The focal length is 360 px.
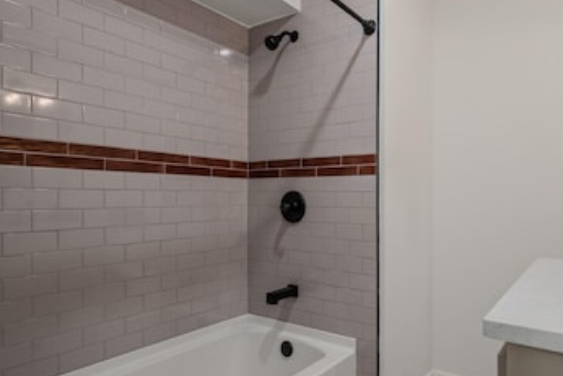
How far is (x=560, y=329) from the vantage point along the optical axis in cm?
54

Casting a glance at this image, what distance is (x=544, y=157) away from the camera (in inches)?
61.3

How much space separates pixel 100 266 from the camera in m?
1.69

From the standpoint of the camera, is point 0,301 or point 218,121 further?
point 218,121

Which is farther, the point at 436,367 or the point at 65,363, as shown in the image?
the point at 436,367

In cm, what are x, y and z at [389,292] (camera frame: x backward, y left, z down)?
(-160, -53, 49)

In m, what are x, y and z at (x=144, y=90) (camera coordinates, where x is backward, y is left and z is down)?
(-1.82, 0.57, -0.44)

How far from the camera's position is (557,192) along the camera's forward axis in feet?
4.98

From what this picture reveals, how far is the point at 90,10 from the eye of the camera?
1.68 metres

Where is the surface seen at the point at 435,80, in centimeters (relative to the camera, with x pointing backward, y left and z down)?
(-197, -93, -64)

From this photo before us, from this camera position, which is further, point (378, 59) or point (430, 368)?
point (430, 368)

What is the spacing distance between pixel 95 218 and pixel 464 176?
1.78m

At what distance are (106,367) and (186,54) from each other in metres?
1.46

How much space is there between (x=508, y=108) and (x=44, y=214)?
2.11 m

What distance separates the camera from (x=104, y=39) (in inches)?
67.6

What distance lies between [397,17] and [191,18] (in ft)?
3.43

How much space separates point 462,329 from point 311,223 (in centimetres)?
105

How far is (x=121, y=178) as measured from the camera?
1.75 metres

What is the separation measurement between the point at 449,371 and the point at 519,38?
189 centimetres

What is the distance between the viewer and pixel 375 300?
1.59 metres

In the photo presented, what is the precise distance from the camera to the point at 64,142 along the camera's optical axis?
1.61 metres
